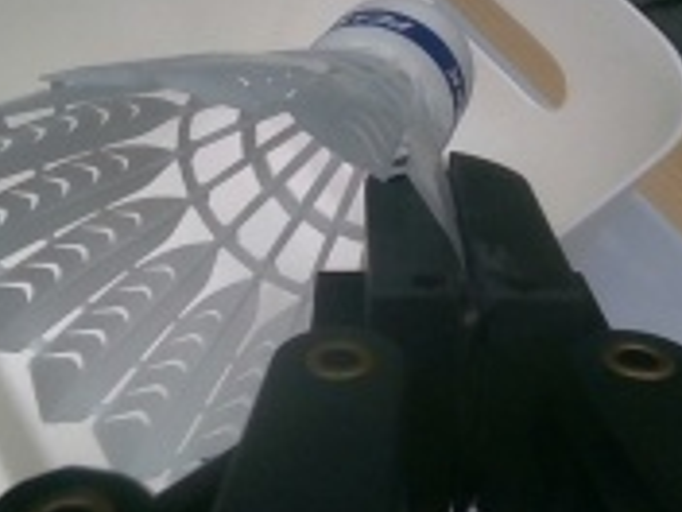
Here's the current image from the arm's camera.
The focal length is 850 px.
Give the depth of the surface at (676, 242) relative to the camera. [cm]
38.9 cm
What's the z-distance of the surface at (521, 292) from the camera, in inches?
3.1 in
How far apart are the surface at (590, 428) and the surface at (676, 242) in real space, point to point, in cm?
35.1 cm
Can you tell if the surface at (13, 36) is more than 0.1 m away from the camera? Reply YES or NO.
YES
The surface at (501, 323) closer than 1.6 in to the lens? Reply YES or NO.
NO
